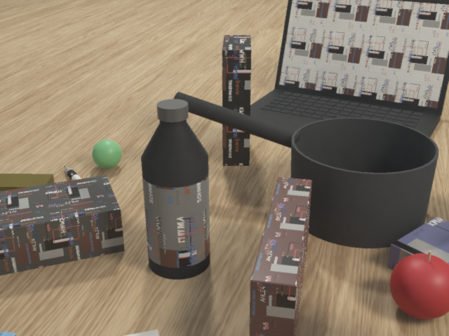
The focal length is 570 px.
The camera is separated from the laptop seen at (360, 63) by 1.061 m.
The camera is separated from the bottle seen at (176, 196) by 0.555 m.
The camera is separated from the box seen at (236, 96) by 0.800 m.
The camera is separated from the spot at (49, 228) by 0.601 m.
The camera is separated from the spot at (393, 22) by 1.028 m.
